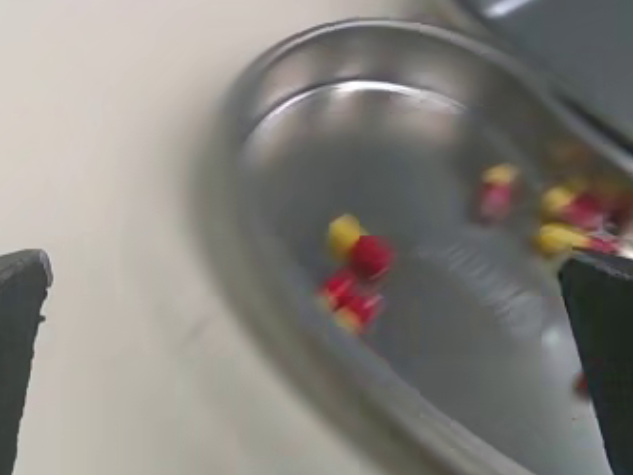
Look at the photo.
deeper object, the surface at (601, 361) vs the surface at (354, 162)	The surface at (354, 162).
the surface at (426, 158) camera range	0.228 meters.
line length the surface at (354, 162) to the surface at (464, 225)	0.036 meters.
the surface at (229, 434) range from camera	0.160 meters.
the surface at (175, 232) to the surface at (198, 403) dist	0.047 meters.
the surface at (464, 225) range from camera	0.215 meters.
